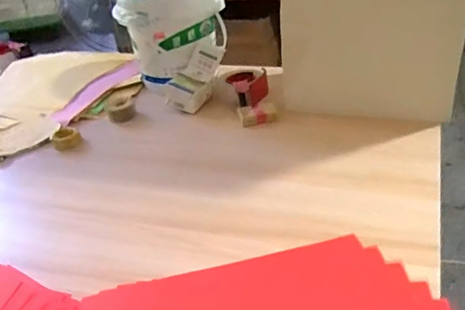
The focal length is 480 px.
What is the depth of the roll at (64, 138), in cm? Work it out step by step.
Endpoints: (51, 138), (82, 138)
Real size ≈ 7.1 cm
Size in pixels = 82 - 51 = 31 px
Distance from the camera = focal length * real size / size in pixels = 480 * 7.1 / 31 = 109.9 cm
